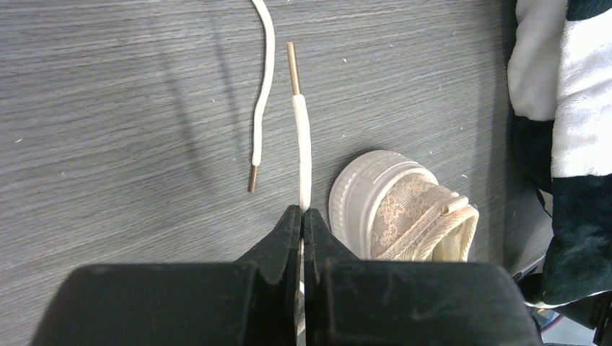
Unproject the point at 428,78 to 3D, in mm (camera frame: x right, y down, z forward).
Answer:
(103, -81, 260)

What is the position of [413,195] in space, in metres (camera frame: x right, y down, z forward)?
(0.067, 0.013, 0.195)

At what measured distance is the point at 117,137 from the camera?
162mm

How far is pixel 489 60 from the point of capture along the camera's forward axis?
11.59 inches

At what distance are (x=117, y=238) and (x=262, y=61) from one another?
13.2 cm

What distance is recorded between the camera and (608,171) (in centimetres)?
25.7

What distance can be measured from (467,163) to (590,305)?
0.913ft

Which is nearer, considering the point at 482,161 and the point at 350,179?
the point at 350,179

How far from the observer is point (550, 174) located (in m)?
0.289

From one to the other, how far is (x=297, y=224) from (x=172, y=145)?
10.0 centimetres

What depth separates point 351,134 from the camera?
234 millimetres

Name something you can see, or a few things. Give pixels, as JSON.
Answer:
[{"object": "brown aglet", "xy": [291, 68]}, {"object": "cream lace", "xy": [303, 144]}]

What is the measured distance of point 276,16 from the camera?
188mm

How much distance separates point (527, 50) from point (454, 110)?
0.080 m

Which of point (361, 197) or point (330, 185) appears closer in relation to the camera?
point (361, 197)

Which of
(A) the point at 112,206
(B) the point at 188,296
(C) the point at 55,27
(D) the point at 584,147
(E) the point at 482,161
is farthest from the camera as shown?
(E) the point at 482,161

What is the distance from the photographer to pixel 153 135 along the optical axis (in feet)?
0.558

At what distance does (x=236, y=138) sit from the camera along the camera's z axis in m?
0.193
